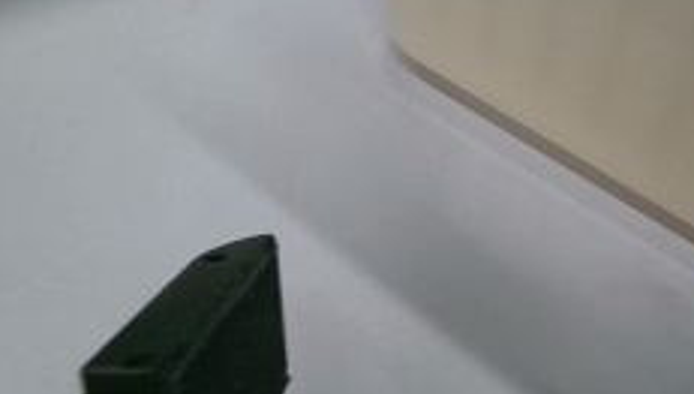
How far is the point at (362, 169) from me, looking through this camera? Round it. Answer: 19 centimetres
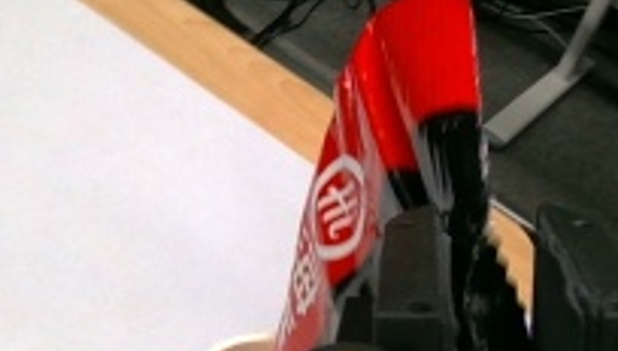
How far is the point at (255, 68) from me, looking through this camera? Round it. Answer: 49 centimetres
